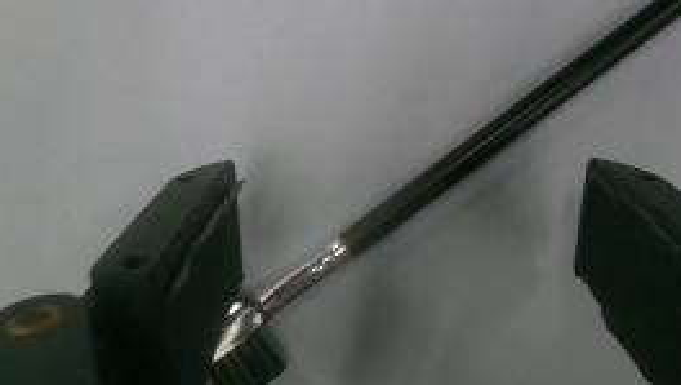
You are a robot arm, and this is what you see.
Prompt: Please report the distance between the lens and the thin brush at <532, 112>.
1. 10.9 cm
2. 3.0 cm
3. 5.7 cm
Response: 1. 10.9 cm

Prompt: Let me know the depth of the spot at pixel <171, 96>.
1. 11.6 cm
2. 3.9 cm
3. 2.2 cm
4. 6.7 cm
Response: 1. 11.6 cm

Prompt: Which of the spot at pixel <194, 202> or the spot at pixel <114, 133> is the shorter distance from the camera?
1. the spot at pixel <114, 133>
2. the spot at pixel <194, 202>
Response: 2. the spot at pixel <194, 202>

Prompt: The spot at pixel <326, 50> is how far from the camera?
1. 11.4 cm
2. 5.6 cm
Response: 1. 11.4 cm

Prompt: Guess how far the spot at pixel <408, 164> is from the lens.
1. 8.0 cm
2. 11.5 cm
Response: 2. 11.5 cm

